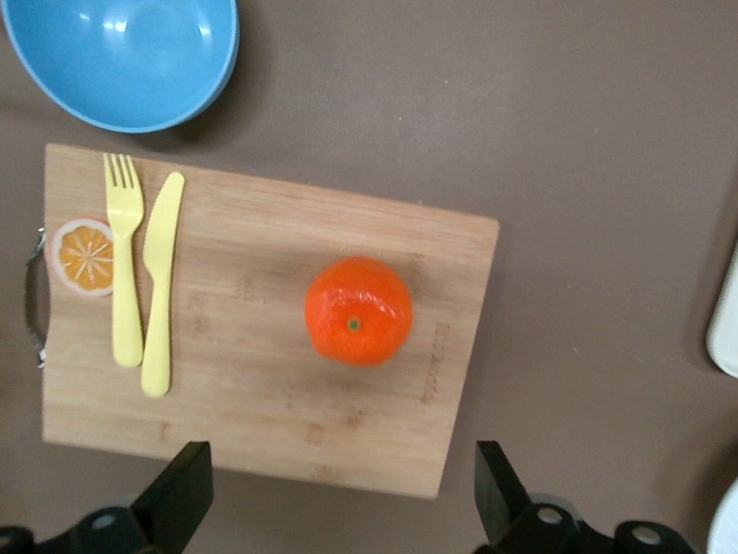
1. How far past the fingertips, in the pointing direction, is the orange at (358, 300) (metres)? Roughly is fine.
0.12
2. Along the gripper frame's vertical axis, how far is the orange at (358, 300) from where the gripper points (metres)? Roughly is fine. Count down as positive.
-0.04
